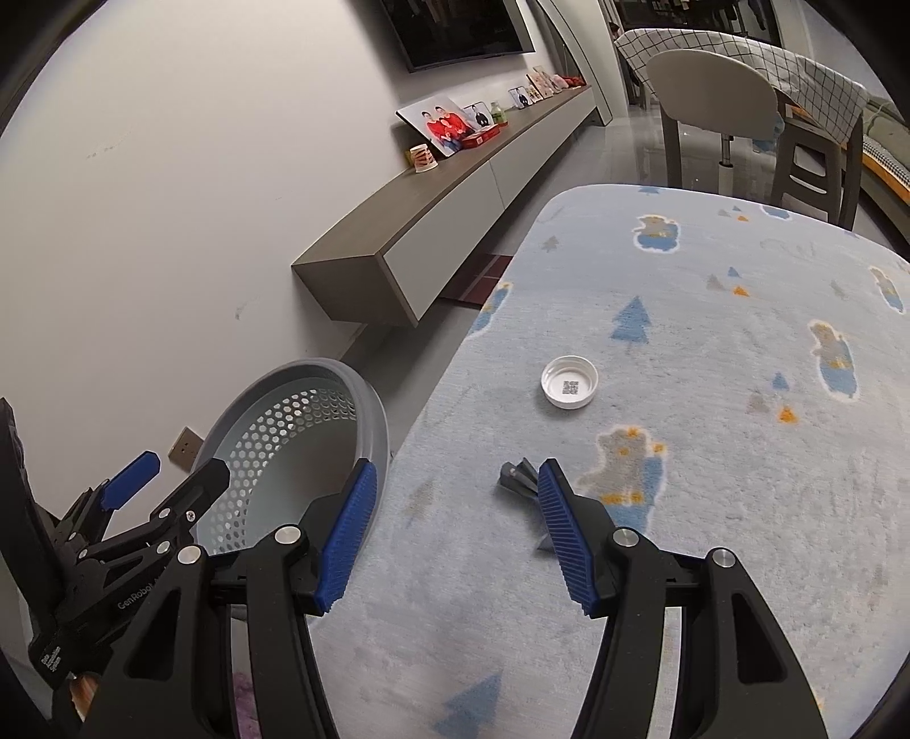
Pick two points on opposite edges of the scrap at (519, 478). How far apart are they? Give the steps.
True size ≈ 2.2 cm
Edges: (515, 493), (527, 459)
Size in pixels = √((527 - 515)² + (493 - 459)²) = 36 px
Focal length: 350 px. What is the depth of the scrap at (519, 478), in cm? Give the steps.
Distance = focal length · true size / size in pixels = 350 · 2.2 / 36 = 21.4 cm
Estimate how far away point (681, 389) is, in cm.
21.0
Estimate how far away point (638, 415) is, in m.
0.211
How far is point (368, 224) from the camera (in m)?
0.754
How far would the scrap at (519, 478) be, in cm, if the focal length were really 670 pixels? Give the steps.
Distance = focal length · true size / size in pixels = 670 · 2.2 / 36 = 40.9 cm
